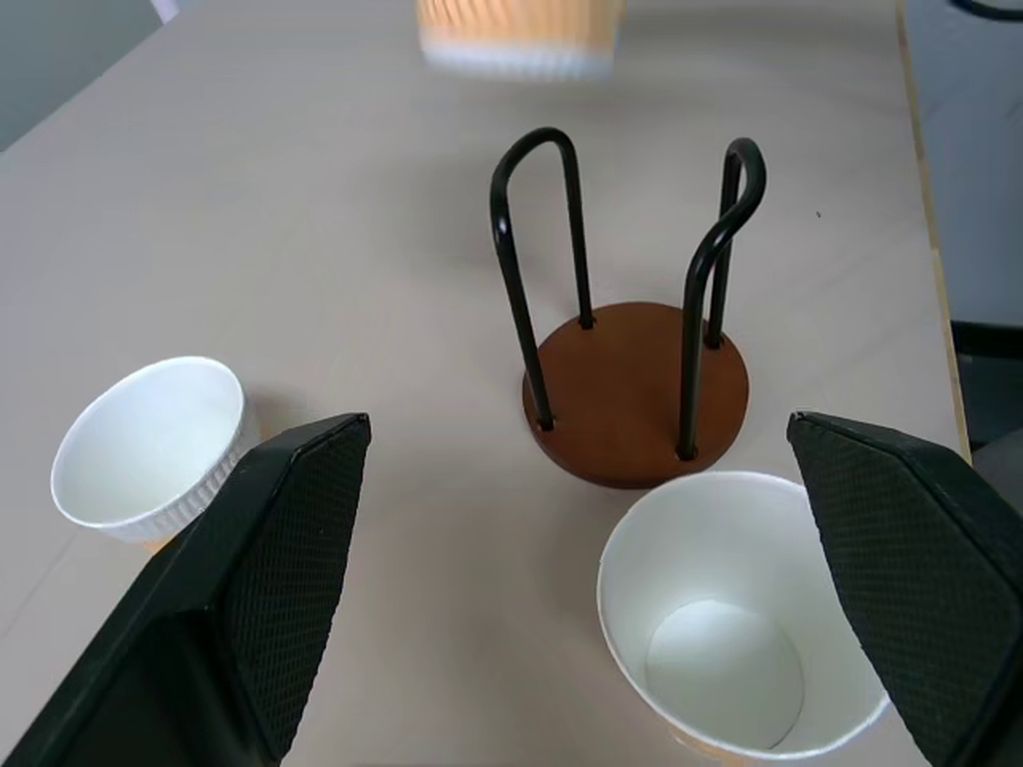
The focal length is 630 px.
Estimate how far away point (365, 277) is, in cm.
39.0
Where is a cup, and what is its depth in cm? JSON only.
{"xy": [151, 451], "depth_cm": 25.5}
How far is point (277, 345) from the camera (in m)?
0.366
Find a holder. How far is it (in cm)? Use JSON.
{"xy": [627, 368], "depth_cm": 30.3}
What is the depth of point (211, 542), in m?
0.063
